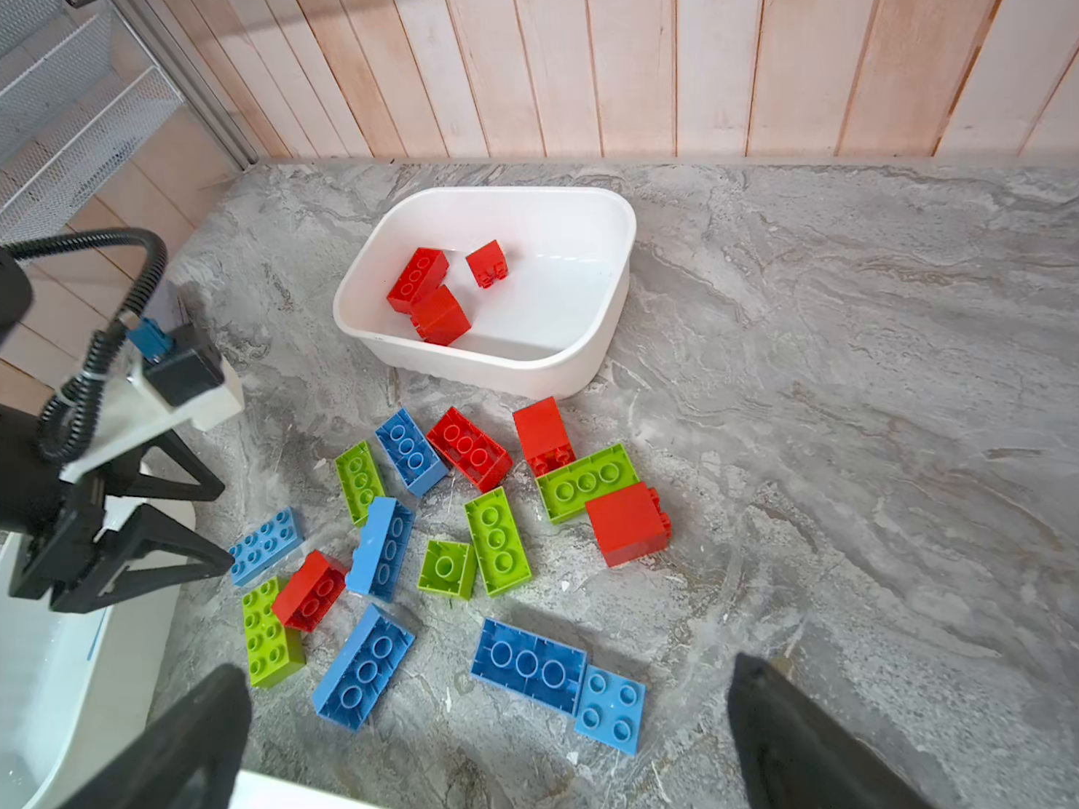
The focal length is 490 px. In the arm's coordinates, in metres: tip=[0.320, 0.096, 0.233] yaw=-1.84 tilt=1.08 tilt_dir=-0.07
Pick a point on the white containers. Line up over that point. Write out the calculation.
White containers: pixel (497, 373)
Going straight down, the gripper lands at: (609, 729)
Error right in the picture ≈ -0.047 m
Error up in the picture ≈ 0.207 m
Picture right, in the arm's axes = (cos(yaw), sin(yaw)) = (cos(-1.84), sin(-1.84)) = (-0.266, -0.964)
Picture up, in the arm's axes = (-sin(yaw), cos(yaw)) = (0.964, -0.266)
Move = error right × picture right + error up × picture up = -0.047 × (-0.266, -0.964) + 0.207 × (0.964, -0.266) = (0.212, -0.010) m
Target = tip + move = (0.320, 0.096) + (0.212, -0.010) = (0.532, 0.086) m
Length of the move = √(0.212² + (-0.010)²) = 0.212 m
Lined up before moving (within 0.02 m)? 0.212 ≥ 0.02, so no
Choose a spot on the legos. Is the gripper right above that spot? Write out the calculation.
Legos: pixel (501, 538)
Going straight down, the gripper lands at: (609, 729)
Error right in the picture ≈ -0.059 m
Error up in the picture ≈ 0.106 m
Picture right, in the arm's axes = (cos(yaw), sin(yaw)) = (cos(-1.84), sin(-1.84)) = (-0.266, -0.964)
Picture up, in the arm's axes = (-sin(yaw), cos(yaw)) = (0.964, -0.266)
Move = error right × picture right + error up × picture up = -0.059 × (-0.266, -0.964) + 0.106 × (0.964, -0.266) = (0.118, 0.029) m
Target = tip + move = (0.320, 0.096) + (0.118, 0.029) = (0.438, 0.125) m
Length of the move = √(0.118² + 0.029²) = 0.122 m
Lined up (within 0.02 m)? 0.122 ≥ 0.02, so no
